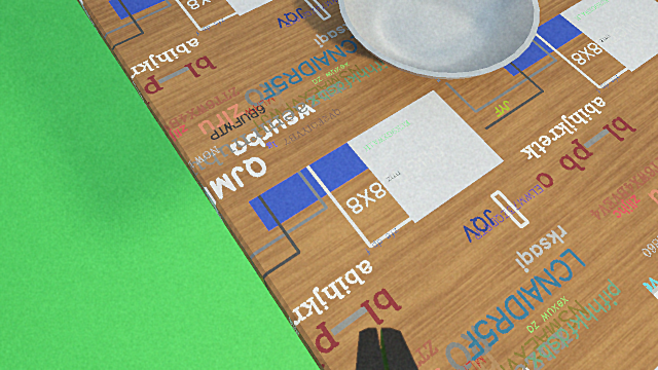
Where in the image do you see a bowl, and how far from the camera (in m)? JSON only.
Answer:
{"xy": [443, 33], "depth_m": 0.270}

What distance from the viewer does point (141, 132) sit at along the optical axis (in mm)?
1109

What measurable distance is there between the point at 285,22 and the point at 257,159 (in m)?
0.094

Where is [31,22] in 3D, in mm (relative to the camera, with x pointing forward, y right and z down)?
(1256, -798, -437)

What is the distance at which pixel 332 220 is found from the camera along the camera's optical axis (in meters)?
0.221

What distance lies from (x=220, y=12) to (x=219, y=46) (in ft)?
0.087

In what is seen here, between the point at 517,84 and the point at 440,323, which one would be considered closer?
the point at 440,323

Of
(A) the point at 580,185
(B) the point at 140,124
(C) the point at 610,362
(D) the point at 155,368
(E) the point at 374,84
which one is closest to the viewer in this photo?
(C) the point at 610,362

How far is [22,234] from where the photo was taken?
987 mm

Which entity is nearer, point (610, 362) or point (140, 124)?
point (610, 362)

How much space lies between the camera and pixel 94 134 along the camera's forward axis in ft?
3.619

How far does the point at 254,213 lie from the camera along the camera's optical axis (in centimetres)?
22.1

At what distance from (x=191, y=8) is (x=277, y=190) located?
13.3 centimetres

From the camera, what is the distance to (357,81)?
0.258 meters

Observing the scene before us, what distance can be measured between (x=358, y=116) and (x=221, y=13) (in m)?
0.108

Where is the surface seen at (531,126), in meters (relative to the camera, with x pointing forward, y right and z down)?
(0.247, 0.107, -0.031)

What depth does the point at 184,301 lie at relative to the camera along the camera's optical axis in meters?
0.933

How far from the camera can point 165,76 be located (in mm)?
256
